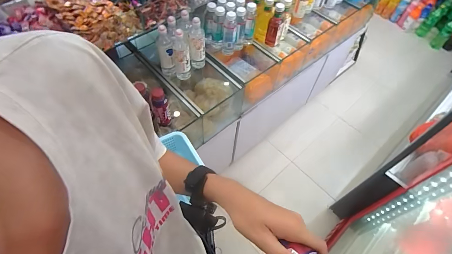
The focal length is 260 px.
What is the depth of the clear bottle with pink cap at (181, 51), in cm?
107.5
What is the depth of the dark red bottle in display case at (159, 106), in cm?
94.4
